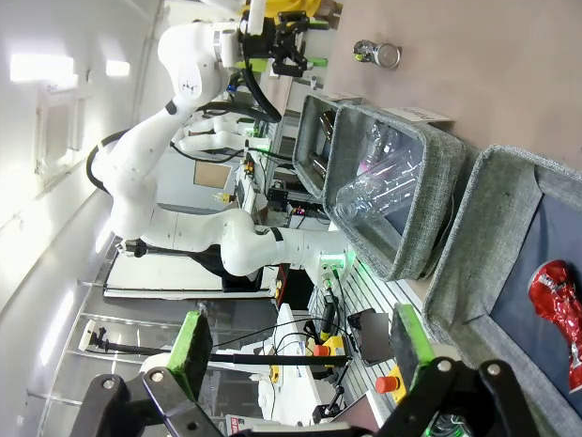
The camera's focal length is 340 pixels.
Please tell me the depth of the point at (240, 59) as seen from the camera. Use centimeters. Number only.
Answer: 60.2
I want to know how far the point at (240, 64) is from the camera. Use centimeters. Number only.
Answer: 60.9
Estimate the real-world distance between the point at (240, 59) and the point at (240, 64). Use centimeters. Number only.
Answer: 1.0
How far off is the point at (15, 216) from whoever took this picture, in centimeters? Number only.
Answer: 192.3
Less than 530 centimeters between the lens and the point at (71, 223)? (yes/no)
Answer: yes
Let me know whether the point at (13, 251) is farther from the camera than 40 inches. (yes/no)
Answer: yes
